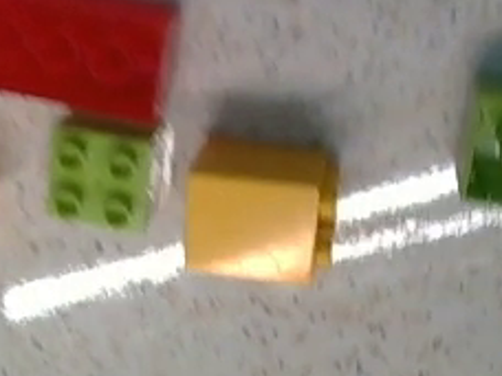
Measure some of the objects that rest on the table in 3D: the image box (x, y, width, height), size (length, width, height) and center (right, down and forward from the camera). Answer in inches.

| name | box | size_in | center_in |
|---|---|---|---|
| yellow toy block | [185, 136, 152, 148] | [1.6, 1.3, 1.3] | [0.2, 0.2, 10.4] |

